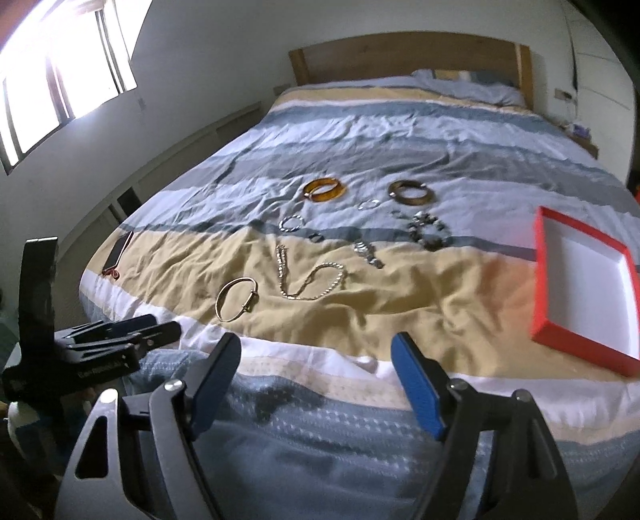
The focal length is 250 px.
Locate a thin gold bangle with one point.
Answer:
(237, 299)

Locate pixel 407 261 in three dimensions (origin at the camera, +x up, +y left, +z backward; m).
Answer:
(0.008, -0.107, -0.277)

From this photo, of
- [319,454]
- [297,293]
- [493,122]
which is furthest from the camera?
[493,122]

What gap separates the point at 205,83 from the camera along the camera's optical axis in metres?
1.288

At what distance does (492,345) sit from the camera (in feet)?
0.587

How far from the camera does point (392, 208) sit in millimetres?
362

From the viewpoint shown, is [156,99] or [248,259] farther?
[156,99]

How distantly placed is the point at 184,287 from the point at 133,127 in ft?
4.454

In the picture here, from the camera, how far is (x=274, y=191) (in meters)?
0.491

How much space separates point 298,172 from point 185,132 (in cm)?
133.7

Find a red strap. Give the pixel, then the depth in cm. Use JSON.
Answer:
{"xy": [115, 273], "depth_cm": 45.1}

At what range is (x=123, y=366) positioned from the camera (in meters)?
0.116

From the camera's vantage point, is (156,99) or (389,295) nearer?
(389,295)

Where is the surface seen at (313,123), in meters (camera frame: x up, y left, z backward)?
(0.622, 0.013, -0.915)

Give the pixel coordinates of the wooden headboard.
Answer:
[408,56]

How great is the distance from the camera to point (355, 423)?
0.506 ft

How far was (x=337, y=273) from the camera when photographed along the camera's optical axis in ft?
0.954

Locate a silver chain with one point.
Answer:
[309, 280]

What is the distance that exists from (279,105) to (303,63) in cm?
61.4

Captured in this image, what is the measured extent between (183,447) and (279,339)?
0.200 metres

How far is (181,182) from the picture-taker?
2.469 feet

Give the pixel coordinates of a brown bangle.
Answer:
[411, 192]

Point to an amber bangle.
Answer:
(323, 188)
